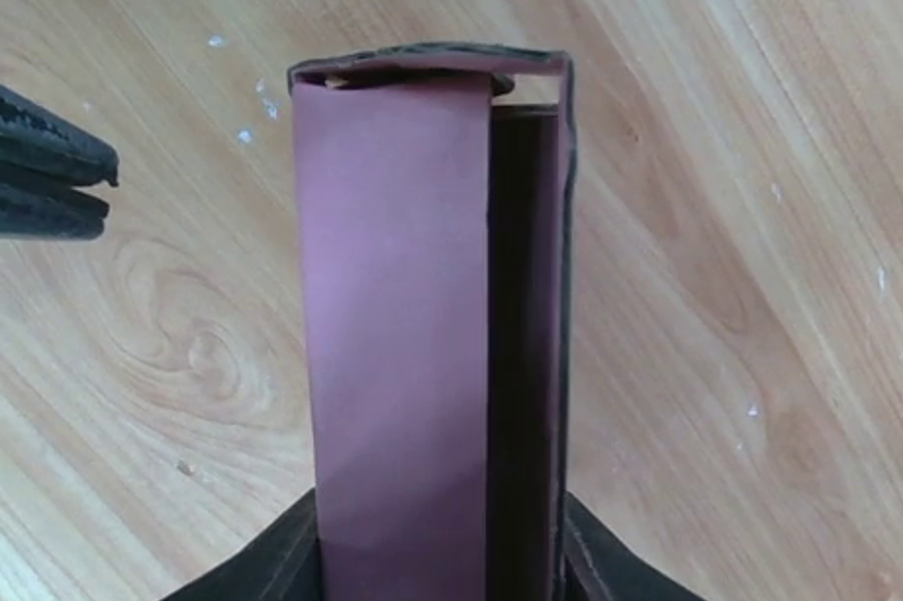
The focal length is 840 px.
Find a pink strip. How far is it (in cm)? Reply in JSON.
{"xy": [394, 139], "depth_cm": 9.1}
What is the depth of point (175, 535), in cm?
19.7
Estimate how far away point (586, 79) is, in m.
0.17
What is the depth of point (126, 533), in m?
0.20
